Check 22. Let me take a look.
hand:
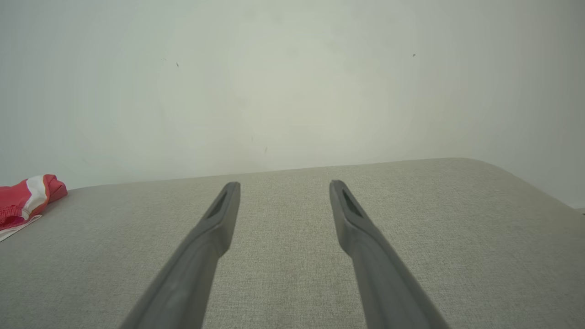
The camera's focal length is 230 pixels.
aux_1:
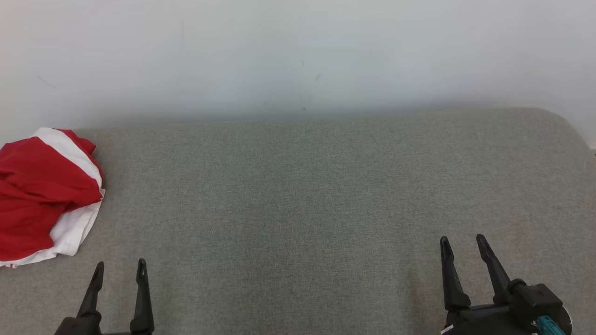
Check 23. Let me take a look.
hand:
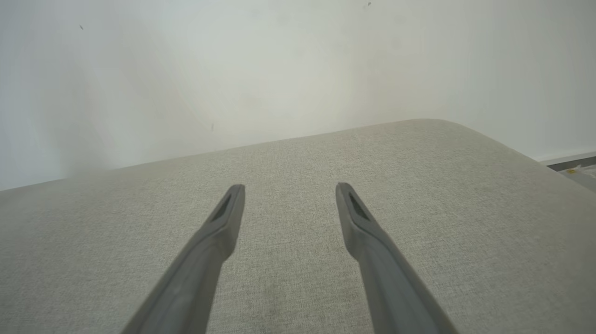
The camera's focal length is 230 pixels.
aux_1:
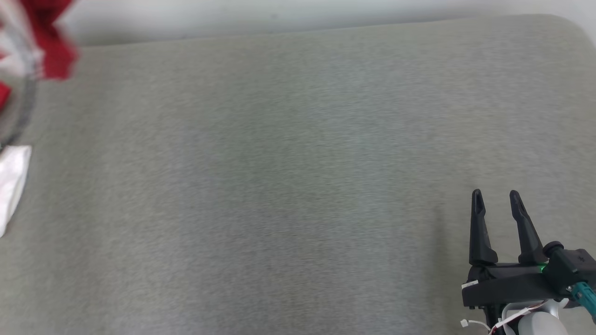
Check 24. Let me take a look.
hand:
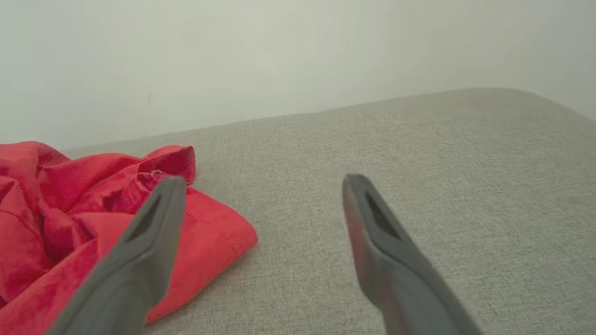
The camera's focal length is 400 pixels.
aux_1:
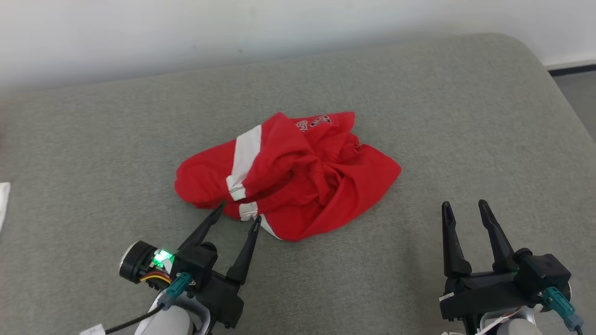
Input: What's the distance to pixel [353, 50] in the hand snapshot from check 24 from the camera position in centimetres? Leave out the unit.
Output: 58.3
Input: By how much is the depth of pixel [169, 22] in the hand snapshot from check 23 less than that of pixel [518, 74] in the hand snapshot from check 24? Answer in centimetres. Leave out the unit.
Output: 20.2
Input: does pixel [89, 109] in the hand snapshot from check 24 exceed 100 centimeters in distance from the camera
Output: no
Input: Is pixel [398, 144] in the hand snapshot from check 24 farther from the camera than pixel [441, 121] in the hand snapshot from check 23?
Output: no
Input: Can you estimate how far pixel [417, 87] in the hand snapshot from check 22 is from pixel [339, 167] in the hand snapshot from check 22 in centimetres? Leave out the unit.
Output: 29.5
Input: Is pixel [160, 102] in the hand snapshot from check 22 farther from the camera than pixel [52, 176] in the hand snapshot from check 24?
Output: yes
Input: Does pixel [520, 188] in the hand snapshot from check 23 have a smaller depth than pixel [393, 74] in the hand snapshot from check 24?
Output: yes
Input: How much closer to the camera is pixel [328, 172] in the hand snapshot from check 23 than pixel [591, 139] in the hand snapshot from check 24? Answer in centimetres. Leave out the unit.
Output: 6.3
